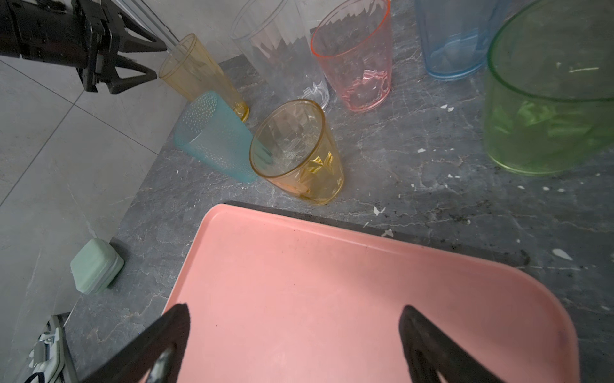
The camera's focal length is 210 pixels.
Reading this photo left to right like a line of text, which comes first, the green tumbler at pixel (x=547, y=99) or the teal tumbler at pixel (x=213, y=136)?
the teal tumbler
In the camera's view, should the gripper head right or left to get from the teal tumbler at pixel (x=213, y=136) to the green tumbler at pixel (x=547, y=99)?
right
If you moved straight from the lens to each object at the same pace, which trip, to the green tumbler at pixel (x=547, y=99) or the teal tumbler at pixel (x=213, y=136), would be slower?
the teal tumbler
